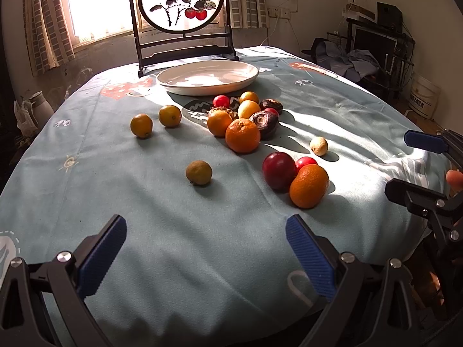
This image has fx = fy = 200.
Looking at the gripper camera image, is the dull greenish-brown round fruit at column 199, row 172 wider than 0.07 m?
No

the move from the red tomato at column 220, row 101 to the white plate at column 211, row 77 in camera left/right, up/down, forward/back? (Unit: metres) A rough figure will do.
0.01 m left, then 0.11 m up, then 0.15 m forward

The dark red fruit at column 279, row 168 is the target. Does the white plate at column 211, row 77 need to go farther from the camera or closer to it to reach it? Answer with one word.
Closer

The white plate at column 211, row 77 is staying where it is; to get the dull greenish-brown round fruit at column 199, row 172 there, must it go farther from the camera or closer to it?
Farther

